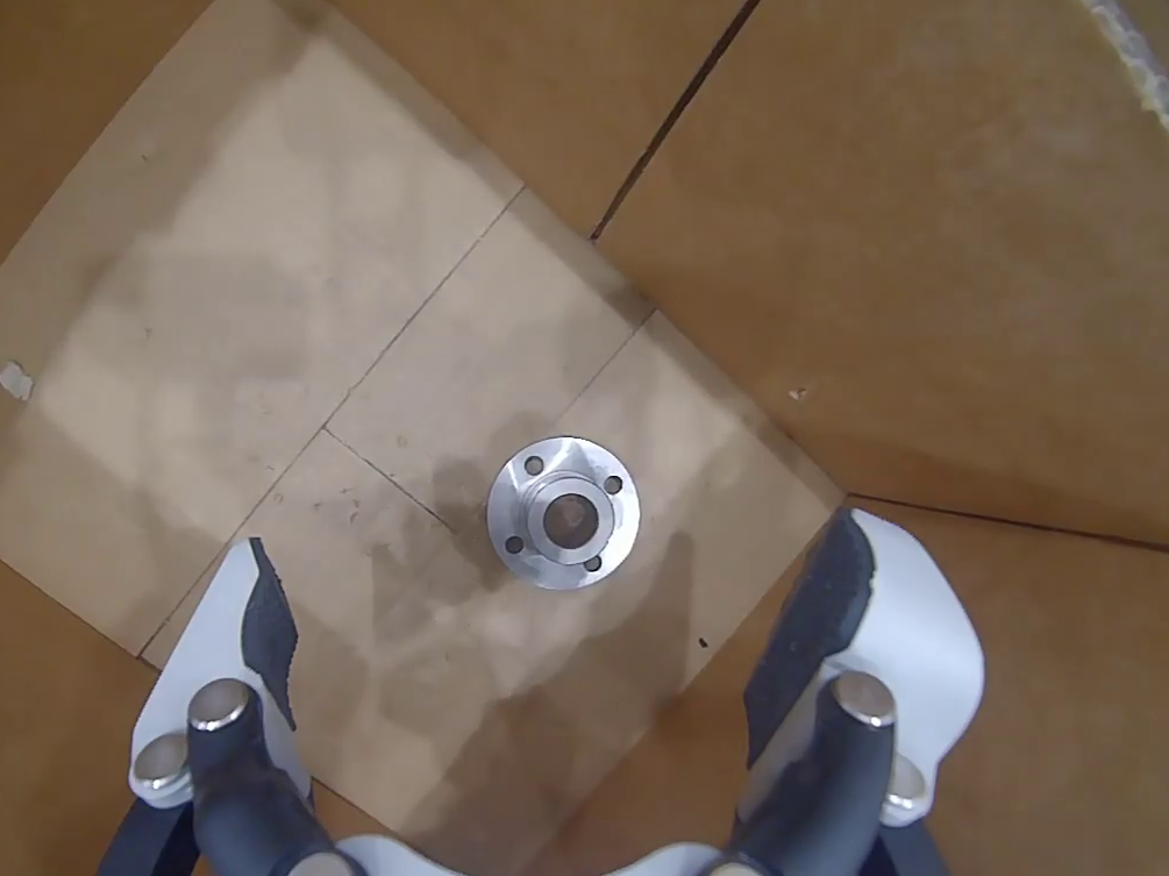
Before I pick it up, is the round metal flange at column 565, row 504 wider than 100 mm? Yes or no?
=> No.
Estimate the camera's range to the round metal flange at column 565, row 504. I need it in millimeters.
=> 204 mm.
